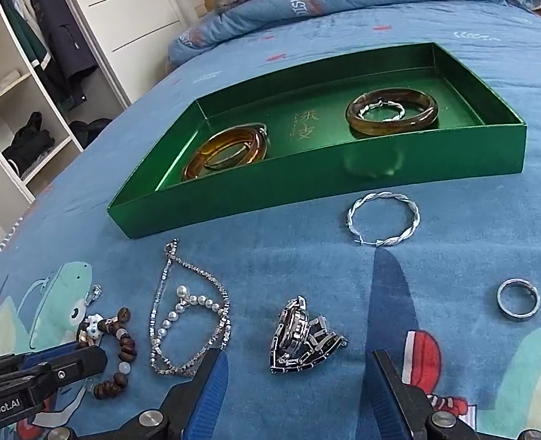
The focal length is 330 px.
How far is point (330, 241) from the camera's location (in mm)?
170

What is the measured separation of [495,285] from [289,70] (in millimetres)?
321

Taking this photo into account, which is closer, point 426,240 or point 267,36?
point 426,240

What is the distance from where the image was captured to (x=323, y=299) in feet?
0.481

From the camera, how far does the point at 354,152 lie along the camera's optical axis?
0.176 metres

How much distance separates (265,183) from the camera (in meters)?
0.202

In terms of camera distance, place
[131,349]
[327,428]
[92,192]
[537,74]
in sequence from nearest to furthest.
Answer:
[327,428] → [131,349] → [537,74] → [92,192]

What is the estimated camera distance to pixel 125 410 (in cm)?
14.7

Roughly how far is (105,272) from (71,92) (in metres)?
1.429

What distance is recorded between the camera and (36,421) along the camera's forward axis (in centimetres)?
16.6

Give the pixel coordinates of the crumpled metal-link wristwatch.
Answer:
(302, 342)

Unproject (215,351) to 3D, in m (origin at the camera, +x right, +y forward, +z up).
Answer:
(-0.021, 0.112, -0.048)

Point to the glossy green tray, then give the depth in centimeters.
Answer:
(321, 186), 19.6 centimeters

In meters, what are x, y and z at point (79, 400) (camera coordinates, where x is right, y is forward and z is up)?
(-0.133, 0.167, -0.114)

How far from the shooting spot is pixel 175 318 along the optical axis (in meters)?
0.177

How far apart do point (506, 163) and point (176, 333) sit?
0.715 ft

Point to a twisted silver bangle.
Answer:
(384,219)

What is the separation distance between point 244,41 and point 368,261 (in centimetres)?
114.5

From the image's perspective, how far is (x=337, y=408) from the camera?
0.108 meters

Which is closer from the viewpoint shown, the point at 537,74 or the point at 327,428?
the point at 327,428

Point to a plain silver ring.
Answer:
(519,299)
